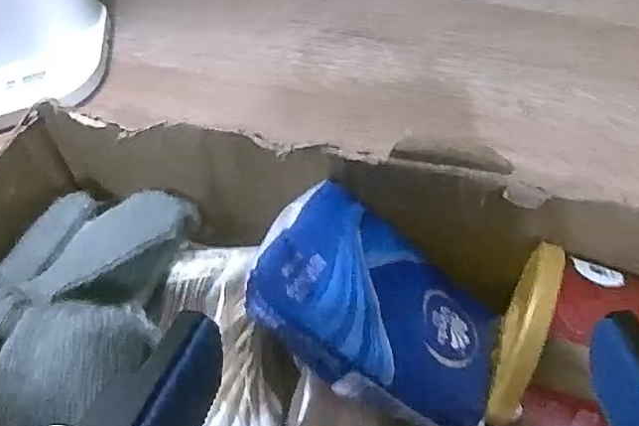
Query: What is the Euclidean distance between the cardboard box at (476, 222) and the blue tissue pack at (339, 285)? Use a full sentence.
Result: The vector from the cardboard box at (476, 222) to the blue tissue pack at (339, 285) has a length of 5.1cm.
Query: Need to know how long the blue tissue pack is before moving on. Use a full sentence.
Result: A ruler laid along the blue tissue pack would read about 7.4cm.
